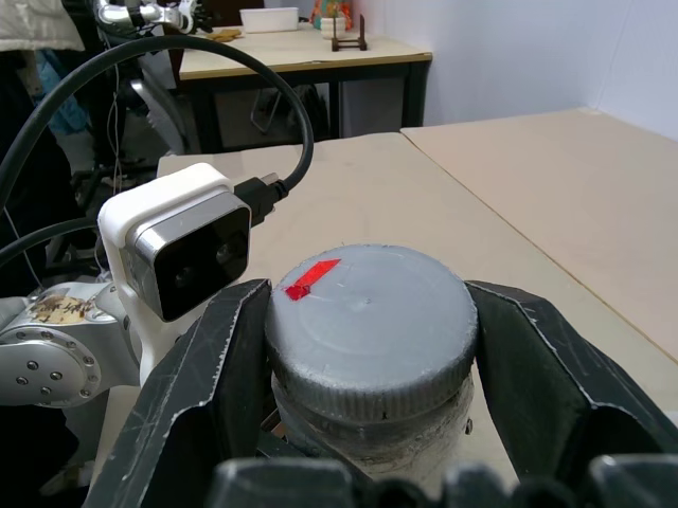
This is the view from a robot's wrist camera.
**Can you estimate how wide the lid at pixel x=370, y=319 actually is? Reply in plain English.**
The real width of the lid at pixel x=370, y=319 is roughly 4.4 cm.

